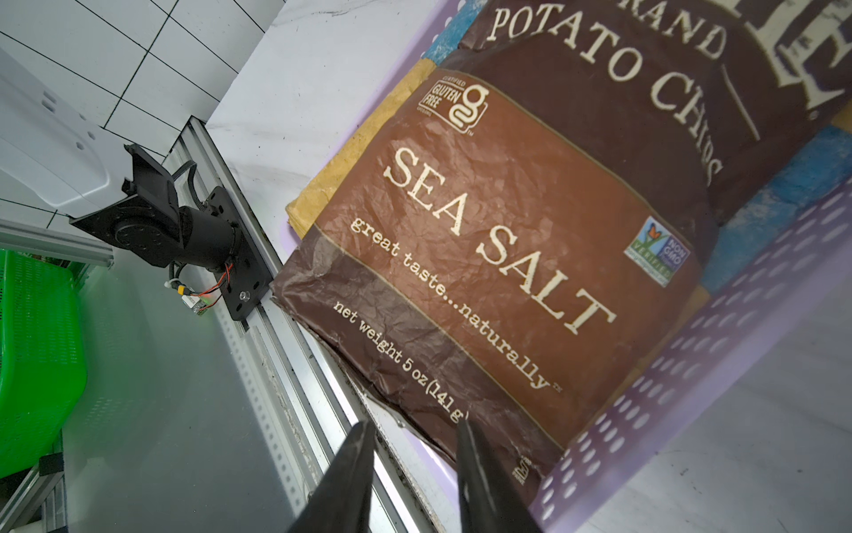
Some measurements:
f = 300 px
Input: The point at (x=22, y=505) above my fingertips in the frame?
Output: no
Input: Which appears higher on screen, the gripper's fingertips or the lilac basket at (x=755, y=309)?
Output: the lilac basket at (x=755, y=309)
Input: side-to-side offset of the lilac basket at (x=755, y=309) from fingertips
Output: 14.0 centimetres to the right
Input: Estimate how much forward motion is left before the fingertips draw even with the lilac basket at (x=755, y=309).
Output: 4.1 centimetres
